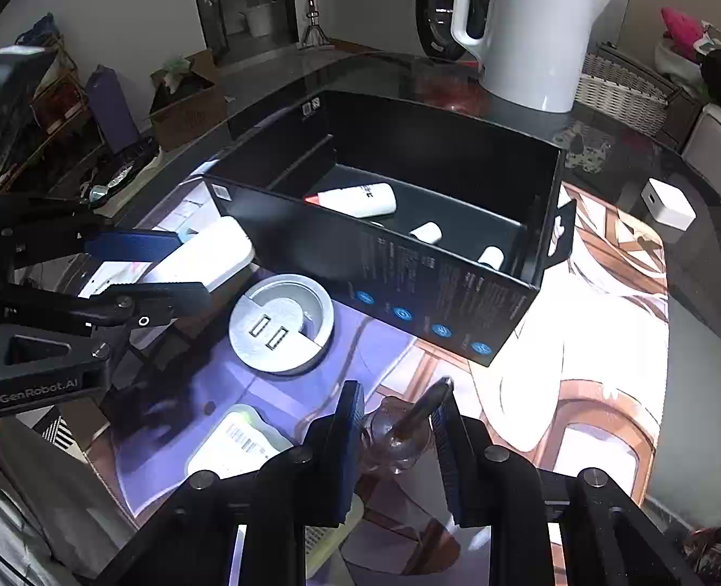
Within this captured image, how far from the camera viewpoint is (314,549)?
0.348 ft

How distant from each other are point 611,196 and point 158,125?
156.1cm

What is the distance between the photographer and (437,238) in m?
0.199

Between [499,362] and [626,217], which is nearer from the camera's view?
[499,362]

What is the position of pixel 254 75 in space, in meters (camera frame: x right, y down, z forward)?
(-0.718, -1.395, 1.705)

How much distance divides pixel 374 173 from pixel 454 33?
33.0cm

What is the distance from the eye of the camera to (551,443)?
13.5cm

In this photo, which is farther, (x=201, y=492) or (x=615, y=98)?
(x=615, y=98)

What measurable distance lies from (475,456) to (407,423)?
3.3 centimetres

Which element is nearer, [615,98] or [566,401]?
[566,401]

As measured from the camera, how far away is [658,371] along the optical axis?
0.144 m

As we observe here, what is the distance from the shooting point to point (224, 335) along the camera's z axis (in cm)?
18.7

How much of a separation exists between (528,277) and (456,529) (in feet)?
0.388

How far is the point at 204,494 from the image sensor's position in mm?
62

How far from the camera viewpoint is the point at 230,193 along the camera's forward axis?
16.0 centimetres

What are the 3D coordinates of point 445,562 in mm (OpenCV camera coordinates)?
(36, 124, 110)

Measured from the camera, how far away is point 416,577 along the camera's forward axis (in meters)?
0.108

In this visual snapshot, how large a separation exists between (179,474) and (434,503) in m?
0.137

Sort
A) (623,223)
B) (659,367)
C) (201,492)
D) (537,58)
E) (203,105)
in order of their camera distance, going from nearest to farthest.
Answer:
(201,492), (659,367), (623,223), (537,58), (203,105)

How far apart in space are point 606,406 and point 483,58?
0.462 meters

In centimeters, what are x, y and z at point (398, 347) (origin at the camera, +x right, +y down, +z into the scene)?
(2.0, 2.9, 17.5)

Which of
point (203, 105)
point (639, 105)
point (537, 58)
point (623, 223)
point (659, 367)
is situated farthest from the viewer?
point (203, 105)

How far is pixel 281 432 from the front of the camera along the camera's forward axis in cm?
15.3
